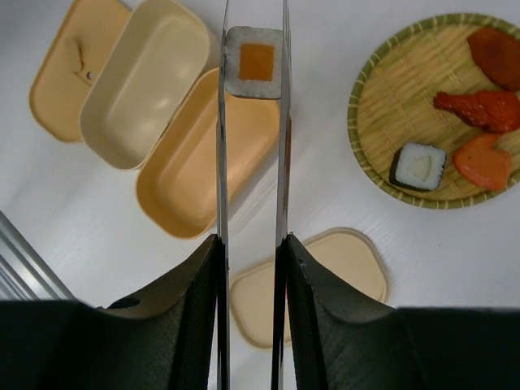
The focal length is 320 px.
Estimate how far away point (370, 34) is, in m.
0.32
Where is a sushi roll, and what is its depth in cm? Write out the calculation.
Pixel: (418, 166)
Opposite edges: (393, 161), (442, 173)
Size in pixels = sqrt((442 - 393)^2 + (173 - 161)^2) = 50 px
Real size ≈ 4.4 cm
Depth = focal length * real size / size in pixels = 320 * 4.4 / 50 = 28.2 cm
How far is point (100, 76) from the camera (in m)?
0.35
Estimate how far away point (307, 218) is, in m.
0.36
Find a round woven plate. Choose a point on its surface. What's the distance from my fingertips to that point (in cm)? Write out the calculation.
Where the fingertips would meet: pixel (251, 240), depth ≈ 14.9 cm
Round woven plate: pixel (425, 60), depth ≈ 30.1 cm
Forward = object depth - fingertip depth = 30.1 - 14.9 = 15.2 cm
Right of the fingertips ≈ 16.2 cm
Down from the fingertips ≈ -15.1 cm
Total distance = sqrt(forward^2 + right^2 + down^2) = sqrt(15.2^2 + 16.2^2 + (-15.1)^2) = 26.9 cm
